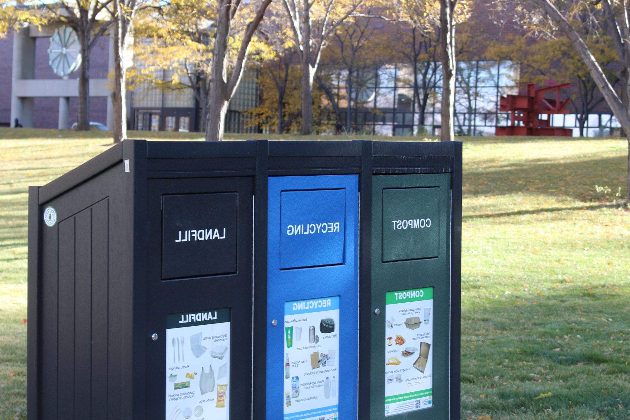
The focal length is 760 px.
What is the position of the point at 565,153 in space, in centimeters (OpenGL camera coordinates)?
(778, 176, -2387)

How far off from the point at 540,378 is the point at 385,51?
43.3m

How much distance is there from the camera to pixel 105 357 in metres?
2.87

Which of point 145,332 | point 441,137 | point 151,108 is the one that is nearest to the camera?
point 145,332

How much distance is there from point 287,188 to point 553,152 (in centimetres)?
2258

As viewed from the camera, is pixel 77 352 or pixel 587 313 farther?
pixel 587 313

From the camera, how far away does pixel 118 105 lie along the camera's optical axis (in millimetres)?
23490

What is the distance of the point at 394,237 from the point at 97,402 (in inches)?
53.9

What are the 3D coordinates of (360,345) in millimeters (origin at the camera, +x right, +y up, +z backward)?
(188, -556, -3150)

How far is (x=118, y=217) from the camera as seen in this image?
8.96 feet

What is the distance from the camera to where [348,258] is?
3102 mm

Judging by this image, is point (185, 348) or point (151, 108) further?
point (151, 108)

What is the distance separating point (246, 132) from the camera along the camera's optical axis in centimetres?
5997

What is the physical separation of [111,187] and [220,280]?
1.72 feet

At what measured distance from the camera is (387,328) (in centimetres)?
324

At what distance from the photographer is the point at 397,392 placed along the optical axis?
329 centimetres

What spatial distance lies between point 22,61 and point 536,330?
53.1m

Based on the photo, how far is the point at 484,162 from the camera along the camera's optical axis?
2236 cm

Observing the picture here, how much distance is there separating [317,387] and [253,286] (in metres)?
0.53

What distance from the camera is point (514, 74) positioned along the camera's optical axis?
4932 centimetres

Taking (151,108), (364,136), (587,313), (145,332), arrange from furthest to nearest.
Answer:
(151,108)
(364,136)
(587,313)
(145,332)

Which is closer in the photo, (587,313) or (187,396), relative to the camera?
(187,396)

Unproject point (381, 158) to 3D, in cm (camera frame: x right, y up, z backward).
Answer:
(28, 21, -316)
